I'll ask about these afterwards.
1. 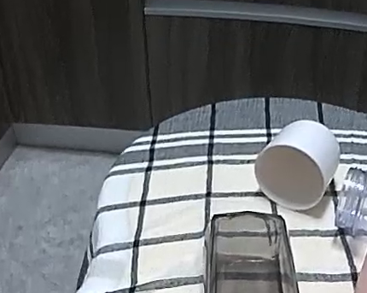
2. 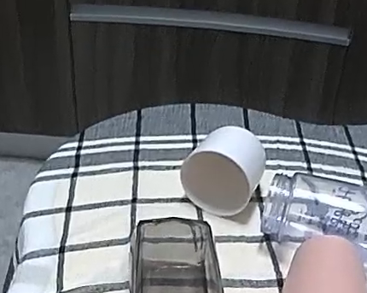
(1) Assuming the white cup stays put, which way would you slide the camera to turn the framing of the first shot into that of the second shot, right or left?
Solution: right
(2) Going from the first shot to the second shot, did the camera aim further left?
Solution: no
